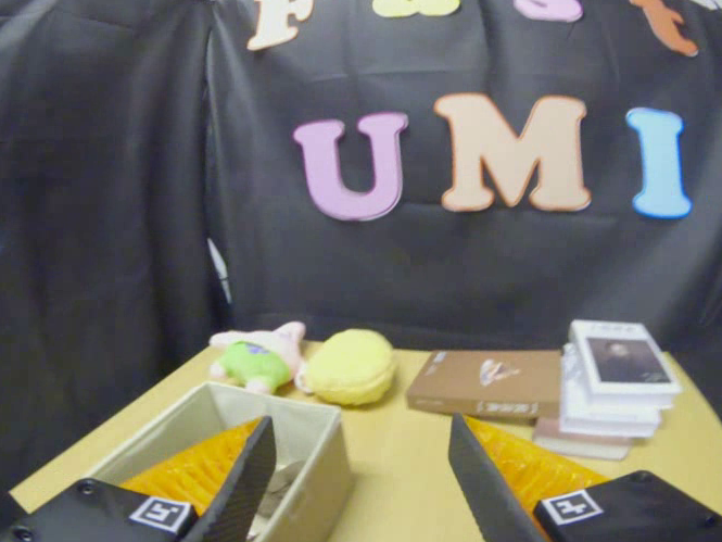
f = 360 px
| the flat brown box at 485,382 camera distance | 0.540 m |
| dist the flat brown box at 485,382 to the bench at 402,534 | 0.316 m |
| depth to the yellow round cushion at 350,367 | 0.569 m |
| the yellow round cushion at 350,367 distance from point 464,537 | 0.356 m |
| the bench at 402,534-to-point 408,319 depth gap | 0.635 m |
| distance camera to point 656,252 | 0.649 m |
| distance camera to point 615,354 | 0.493 m |
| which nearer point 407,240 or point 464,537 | point 464,537 |
